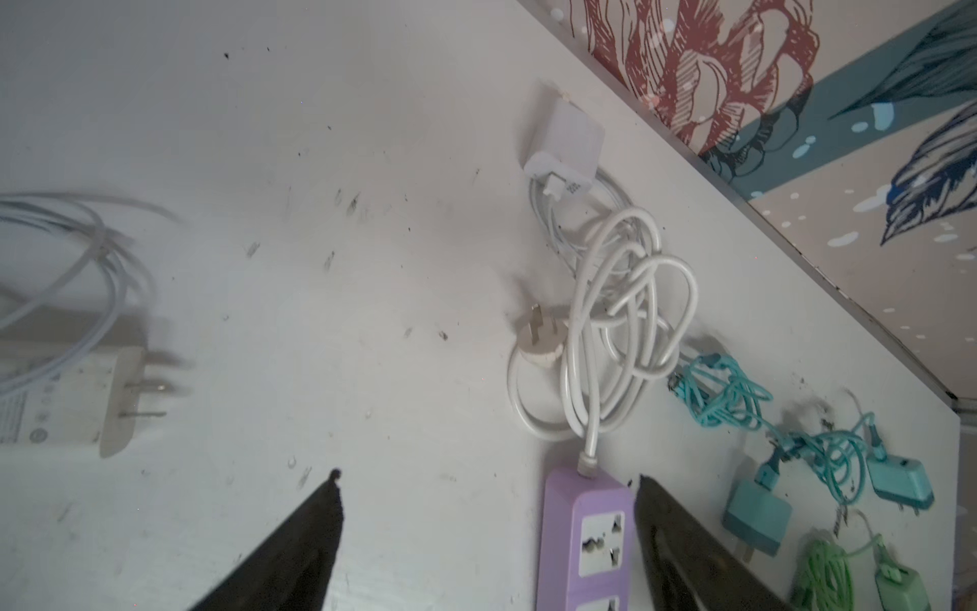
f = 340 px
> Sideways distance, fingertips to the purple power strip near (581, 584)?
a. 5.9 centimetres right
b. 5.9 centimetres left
a
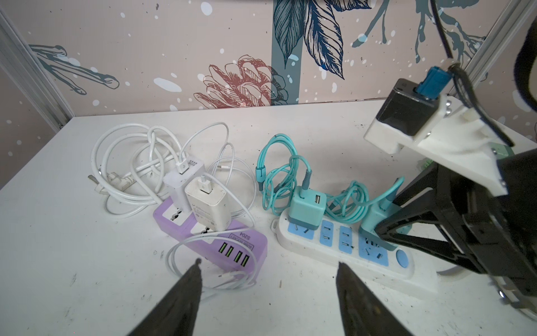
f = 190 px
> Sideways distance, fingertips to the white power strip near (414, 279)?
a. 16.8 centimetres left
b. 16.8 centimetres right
b
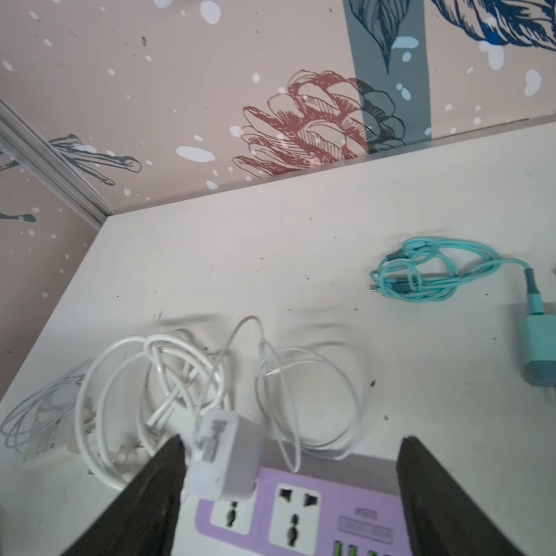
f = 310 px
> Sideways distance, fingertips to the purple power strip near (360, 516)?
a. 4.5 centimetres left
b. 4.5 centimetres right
b
